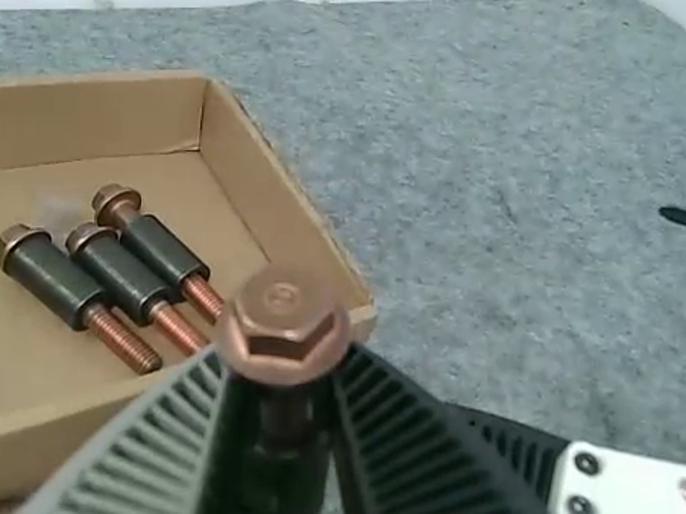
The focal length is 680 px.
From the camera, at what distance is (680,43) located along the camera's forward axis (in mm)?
651

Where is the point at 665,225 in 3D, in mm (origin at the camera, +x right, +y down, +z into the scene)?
(189, -19, 401)

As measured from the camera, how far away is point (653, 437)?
271mm

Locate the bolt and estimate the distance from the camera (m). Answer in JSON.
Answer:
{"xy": [280, 322], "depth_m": 0.104}

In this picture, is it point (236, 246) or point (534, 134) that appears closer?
point (236, 246)

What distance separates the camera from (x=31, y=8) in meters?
0.41

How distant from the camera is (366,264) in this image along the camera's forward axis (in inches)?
12.48

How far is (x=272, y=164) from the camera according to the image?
0.949 ft

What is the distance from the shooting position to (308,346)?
105mm

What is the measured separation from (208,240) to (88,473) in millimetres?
217

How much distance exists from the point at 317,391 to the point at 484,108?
15.27 inches

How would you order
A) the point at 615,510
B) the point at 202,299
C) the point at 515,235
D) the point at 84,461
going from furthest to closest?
the point at 515,235 > the point at 202,299 > the point at 615,510 > the point at 84,461

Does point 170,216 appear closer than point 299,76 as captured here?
Yes

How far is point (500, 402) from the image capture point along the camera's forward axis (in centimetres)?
26.8

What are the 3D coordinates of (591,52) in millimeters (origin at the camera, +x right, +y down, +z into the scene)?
(211, -174, 583)

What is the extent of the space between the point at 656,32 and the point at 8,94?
0.59 m

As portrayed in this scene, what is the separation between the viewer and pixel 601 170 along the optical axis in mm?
435

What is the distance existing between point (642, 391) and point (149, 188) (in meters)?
0.23
